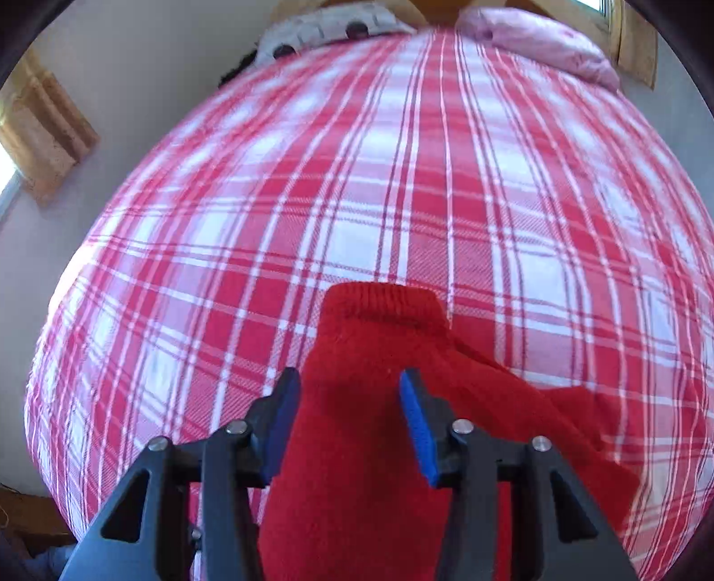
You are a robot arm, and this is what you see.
Of the spot at (x=497, y=317) and the spot at (x=395, y=401), the shallower in depth is the spot at (x=395, y=401).
Of the spot at (x=392, y=274) and the spot at (x=341, y=441), the shallower in depth is the spot at (x=341, y=441).
Of the spot at (x=146, y=188) and the spot at (x=331, y=435), the shallower in depth is the spot at (x=331, y=435).
The z-distance from the camera to the spot at (x=486, y=156) is 10.6 inches.
